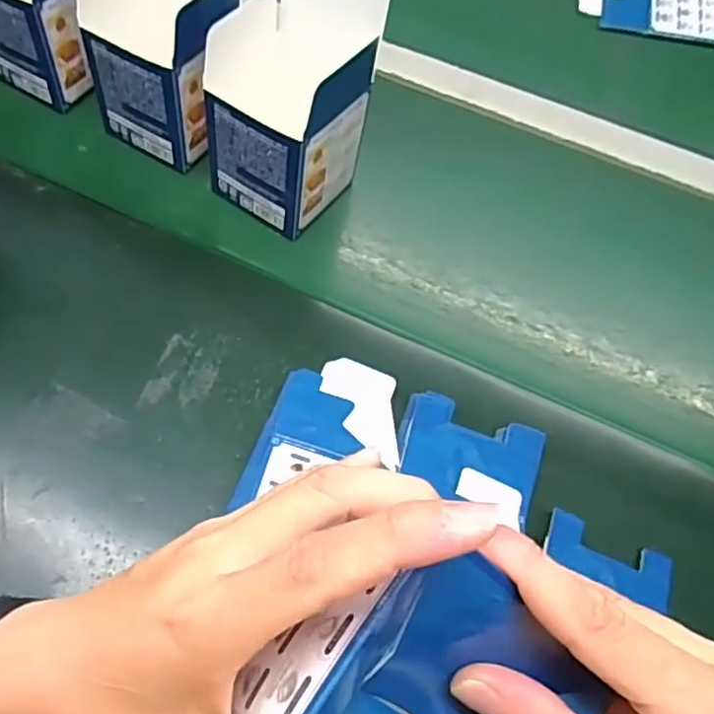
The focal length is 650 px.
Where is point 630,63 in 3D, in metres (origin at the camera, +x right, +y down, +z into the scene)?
(0.243, -0.263, 0.638)

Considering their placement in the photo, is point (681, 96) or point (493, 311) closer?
point (493, 311)

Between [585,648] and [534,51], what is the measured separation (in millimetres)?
625

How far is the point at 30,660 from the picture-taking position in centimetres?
18.3

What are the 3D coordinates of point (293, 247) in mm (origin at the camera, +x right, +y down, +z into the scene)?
(-49, -81, 491)

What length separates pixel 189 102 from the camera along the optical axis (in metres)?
0.47

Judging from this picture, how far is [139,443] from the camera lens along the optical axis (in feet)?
1.30

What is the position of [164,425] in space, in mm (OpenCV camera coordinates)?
(-124, 44, 405)

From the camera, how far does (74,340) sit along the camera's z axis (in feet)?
1.40

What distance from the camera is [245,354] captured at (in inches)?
17.23

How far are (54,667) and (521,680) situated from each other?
0.14 metres

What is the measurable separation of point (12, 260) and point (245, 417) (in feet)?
0.67

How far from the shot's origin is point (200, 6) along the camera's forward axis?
430 millimetres

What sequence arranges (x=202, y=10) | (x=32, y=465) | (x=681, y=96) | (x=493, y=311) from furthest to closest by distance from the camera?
1. (x=681, y=96)
2. (x=493, y=311)
3. (x=202, y=10)
4. (x=32, y=465)

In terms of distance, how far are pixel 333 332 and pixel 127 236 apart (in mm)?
170

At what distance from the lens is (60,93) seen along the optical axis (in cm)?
50.8

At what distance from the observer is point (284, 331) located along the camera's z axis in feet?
1.47

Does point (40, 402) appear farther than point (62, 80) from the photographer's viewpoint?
No

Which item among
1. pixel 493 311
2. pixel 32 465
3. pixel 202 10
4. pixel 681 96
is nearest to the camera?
pixel 32 465

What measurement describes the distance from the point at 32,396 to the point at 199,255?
15.3 centimetres

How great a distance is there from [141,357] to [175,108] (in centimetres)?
18.2

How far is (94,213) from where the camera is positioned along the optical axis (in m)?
0.47

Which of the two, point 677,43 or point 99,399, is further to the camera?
point 677,43
